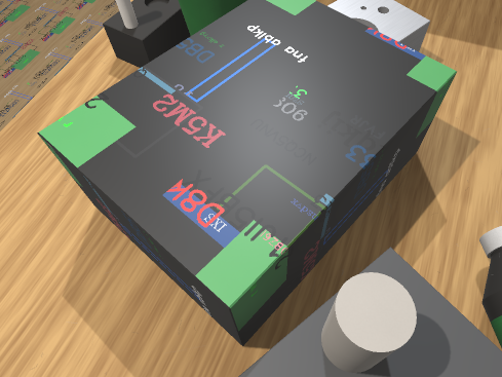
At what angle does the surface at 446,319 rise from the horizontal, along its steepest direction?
0°

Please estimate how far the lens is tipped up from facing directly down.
34°

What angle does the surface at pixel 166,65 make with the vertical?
90°

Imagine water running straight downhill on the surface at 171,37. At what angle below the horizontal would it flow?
90°

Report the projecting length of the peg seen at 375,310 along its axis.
0.058 m

